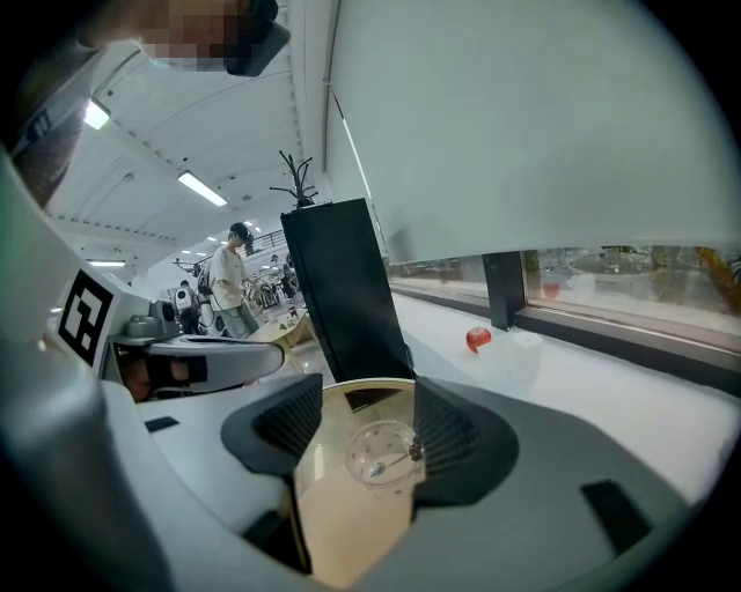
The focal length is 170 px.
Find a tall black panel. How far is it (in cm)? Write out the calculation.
Pixel: (340, 288)
Edges: (307, 307), (388, 284)
Apparent span = √((388 - 307)² + (307 - 284)²) = 84 px
Actual span ≈ 39.7 cm
Distance from the camera = focal length × actual span / apparent span = 170 × 39.7 / 84 = 80.3 cm
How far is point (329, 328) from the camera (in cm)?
79.5
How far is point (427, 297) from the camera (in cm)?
112.3
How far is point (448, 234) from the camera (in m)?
0.62
